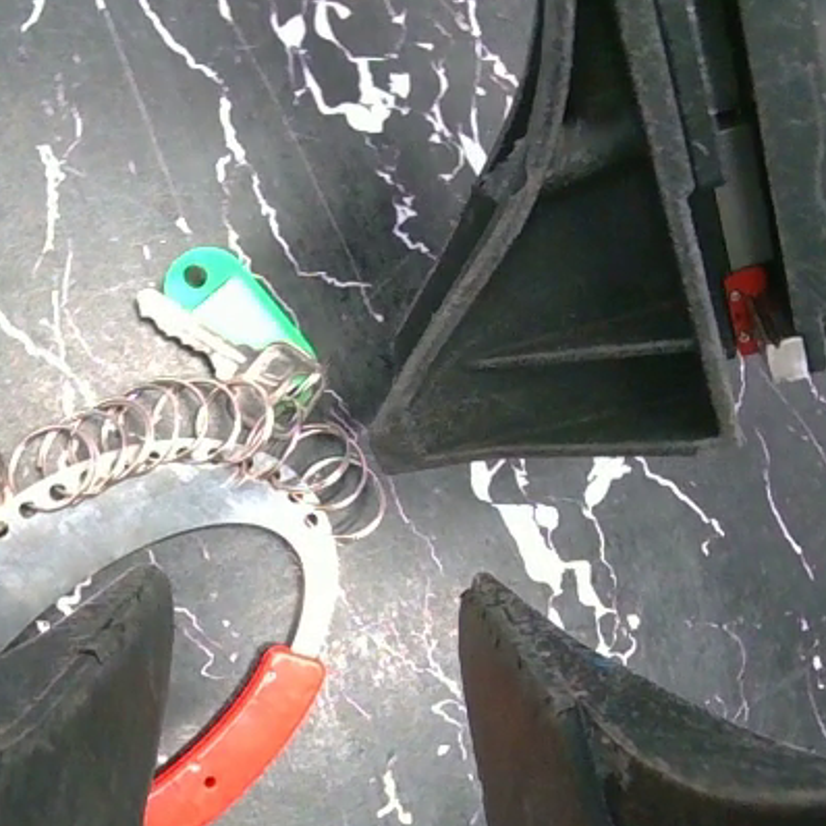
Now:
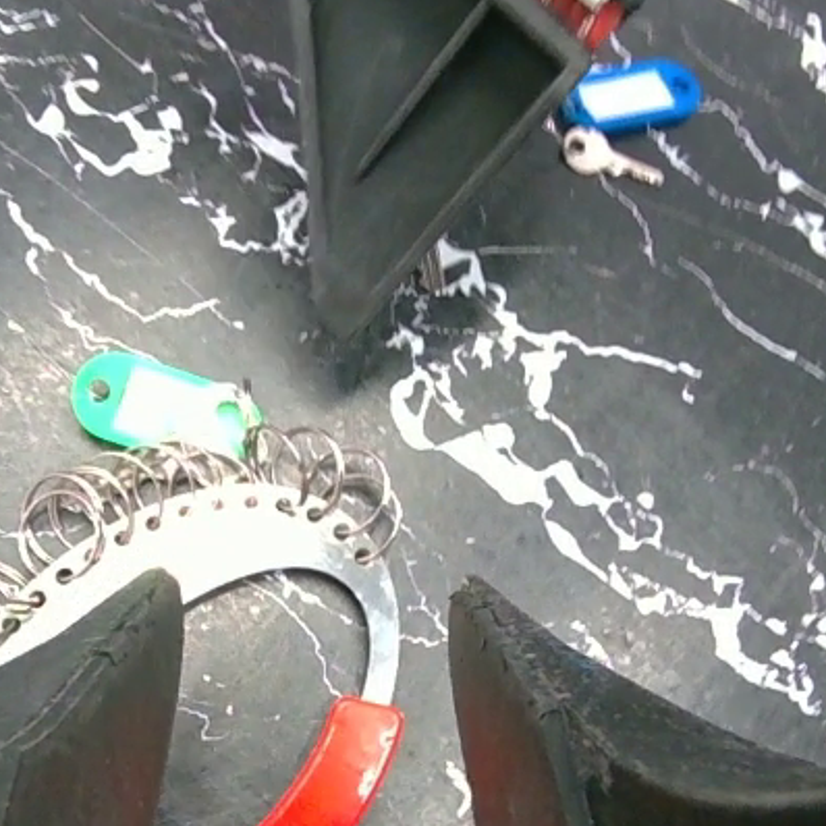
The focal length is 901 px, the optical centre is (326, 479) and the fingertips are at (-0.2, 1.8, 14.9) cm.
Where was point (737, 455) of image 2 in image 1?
[718, 614]
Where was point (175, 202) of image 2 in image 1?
[373, 172]
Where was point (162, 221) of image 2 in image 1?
[355, 183]
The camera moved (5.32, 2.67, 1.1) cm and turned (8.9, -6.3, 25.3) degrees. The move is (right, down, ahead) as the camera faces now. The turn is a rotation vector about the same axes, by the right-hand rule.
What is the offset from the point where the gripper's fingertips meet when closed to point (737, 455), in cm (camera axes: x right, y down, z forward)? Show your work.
Match in image 1: (718, 614)
Lens distortion: small
Corrected for the turn = (718, 614) rotated by (-8.9, 6.3, -25.3) degrees = (903, 548)
Shift in x = 903 - 737 = 166 px
Pixels from centre = 903 - 326 = 577 px
Depth = (focal length · move right - pixels from centre · move ahead) / shift = (901 · 5.32 - 577 · 1.1) / 166 = (4793.32 - 634.7) / 166 = 4158.62 / 166 = 25.1 cm
Right of the camera ≈ 11.6 cm
Down from the camera ≈ -0.7 cm
Offset = (right, down, depth) - fingertips = (11.6, -0.7, 25.1) - (-0.2, 1.8, 14.9) = (11.8, -2.5, 10.2) cm
Between the fingers? no
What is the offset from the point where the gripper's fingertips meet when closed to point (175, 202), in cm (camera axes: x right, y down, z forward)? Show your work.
Match in image 1: (373, 172)
Lens distortion: small
Corrected for the turn = (373, 172) rotated by (-8.9, 6.3, -25.3) degrees = (365, 304)
Shift in x = 365 - 175 = 190 px
Pixels from centre = 365 - 326 = 39 px
Depth = (focal length · move right - pixels from centre · move ahead) / shift = (901 · 5.32 - 39 · 1.1) / 190 = (4793.32 - 42.9) / 190 = 4750.42 / 190 = 25.0 cm
Right of the camera = (x - centre x) · depth / focal length = (175 - 326) · 25.0 / 901 = -4.2 cm
Down from the camera = (y - centre y) · depth / focal length = (202 - 479) · 25.0 / 901 = -7.7 cm
Offset = (right, down, depth) - fingertips = (-4.2, -7.7, 25.0) - (-0.2, 1.8, 14.9) = (-4.0, -9.5, 10.1) cm
Between the fingers? no
